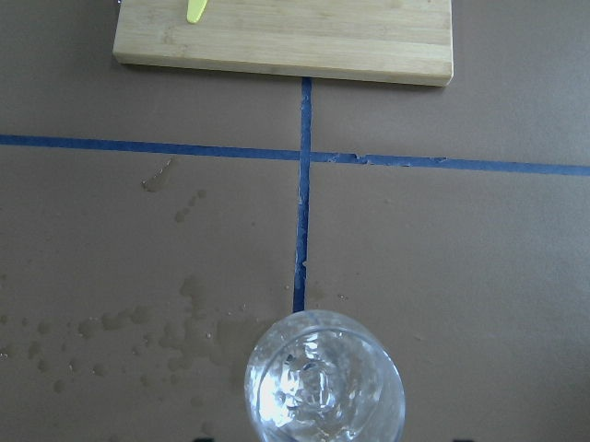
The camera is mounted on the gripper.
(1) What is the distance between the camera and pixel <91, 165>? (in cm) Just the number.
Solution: 39.7
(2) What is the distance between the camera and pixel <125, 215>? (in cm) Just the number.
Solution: 38.8
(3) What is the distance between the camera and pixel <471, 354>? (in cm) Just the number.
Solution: 37.4
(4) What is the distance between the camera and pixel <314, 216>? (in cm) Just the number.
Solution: 39.5
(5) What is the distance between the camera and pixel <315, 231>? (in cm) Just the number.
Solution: 39.2
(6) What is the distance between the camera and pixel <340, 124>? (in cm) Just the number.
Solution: 41.6
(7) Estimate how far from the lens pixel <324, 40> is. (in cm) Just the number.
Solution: 41.7
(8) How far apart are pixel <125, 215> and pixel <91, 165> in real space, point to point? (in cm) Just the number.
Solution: 5.9
